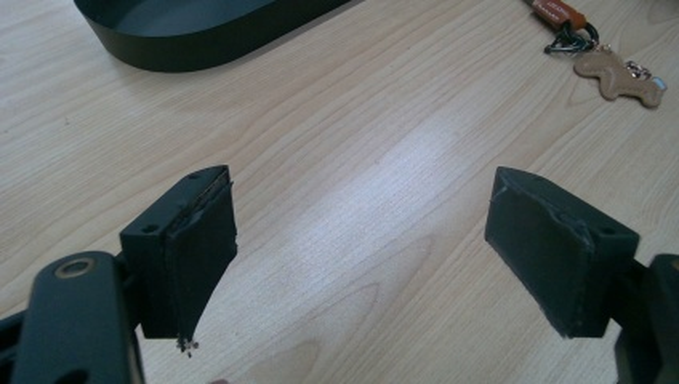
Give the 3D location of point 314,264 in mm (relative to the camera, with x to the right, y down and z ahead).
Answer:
(-12, 37, 176)

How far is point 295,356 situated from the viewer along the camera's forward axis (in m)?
0.155

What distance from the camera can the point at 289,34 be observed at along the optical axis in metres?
0.265

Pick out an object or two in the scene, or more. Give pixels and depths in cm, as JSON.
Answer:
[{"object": "charm", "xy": [623, 76], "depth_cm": 23.9}]

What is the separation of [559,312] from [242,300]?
0.133 meters

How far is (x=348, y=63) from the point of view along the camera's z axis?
250mm

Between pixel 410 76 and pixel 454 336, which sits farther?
pixel 410 76

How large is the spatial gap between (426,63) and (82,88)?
0.241m

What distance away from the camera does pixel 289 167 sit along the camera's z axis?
20.5 cm

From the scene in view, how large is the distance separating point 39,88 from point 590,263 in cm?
31.7

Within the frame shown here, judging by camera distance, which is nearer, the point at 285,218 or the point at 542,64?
the point at 285,218

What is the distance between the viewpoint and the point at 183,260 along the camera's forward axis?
0.075 metres

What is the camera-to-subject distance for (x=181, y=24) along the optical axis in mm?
272

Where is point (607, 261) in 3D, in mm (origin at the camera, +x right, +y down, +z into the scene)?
(55, 14, 70)

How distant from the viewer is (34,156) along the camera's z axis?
20.9 cm

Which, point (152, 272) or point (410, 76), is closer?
point (152, 272)

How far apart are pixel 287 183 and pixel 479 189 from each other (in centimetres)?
11.0

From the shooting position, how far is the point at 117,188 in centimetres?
19.8
